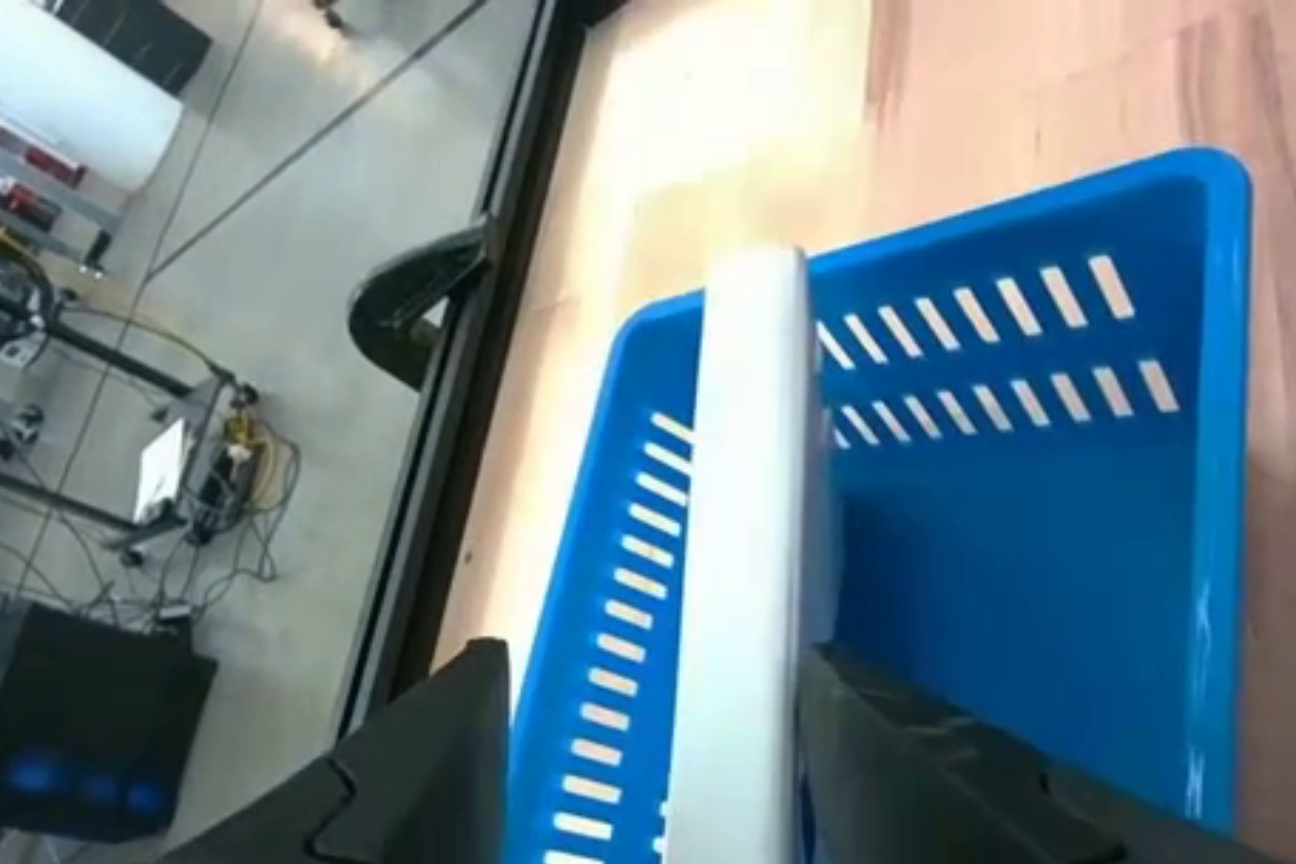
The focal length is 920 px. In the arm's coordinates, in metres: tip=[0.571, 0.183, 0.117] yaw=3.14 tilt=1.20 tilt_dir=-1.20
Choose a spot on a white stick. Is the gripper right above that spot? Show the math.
White stick: at (751, 598)
Spot straight below the gripper: (697, 704)
Offset right in the image ≈ 0.010 m
Offset up in the image ≈ 0.011 m
Image right, in the arm's axes = (cos(yaw), sin(yaw)) = (cos(3.14), sin(3.14)) = (-1.000, 0.002)
Image up, in the arm's axes = (-sin(yaw), cos(yaw)) = (-0.002, -1.000)
Move = offset right × image right + offset up × image up = 0.010 × (-1.000, 0.002) + 0.011 × (-0.002, -1.000) = (-0.010, -0.011) m
Target = tip + move = (0.571, 0.183) + (-0.010, -0.011) = (0.561, 0.172) m
Distance to move = √((-0.010)² + (-0.011)²) = 0.015 m
Lined up (within 0.02 m)? 0.015 < 0.02, so yes
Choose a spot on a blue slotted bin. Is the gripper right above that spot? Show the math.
Blue slotted bin: at (1021, 541)
Spot straight below the gripper: (697, 704)
Offset right in the image ≈ 0.027 m
Offset up in the image ≈ 0.054 m
Image right, in the arm's axes = (cos(yaw), sin(yaw)) = (cos(3.14), sin(3.14)) = (-1.000, 0.002)
Image up, in the arm's axes = (-sin(yaw), cos(yaw)) = (-0.002, -1.000)
Move = offset right × image right + offset up × image up = 0.027 × (-1.000, 0.002) + 0.054 × (-0.002, -1.000) = (-0.027, -0.054) m
Target = tip + move = (0.571, 0.183) + (-0.027, -0.054) = (0.544, 0.129) m
Distance to move = √((-0.027)² + (-0.054)²) = 0.060 m
Lined up (within 0.02 m)? 0.060 ≥ 0.02, so no
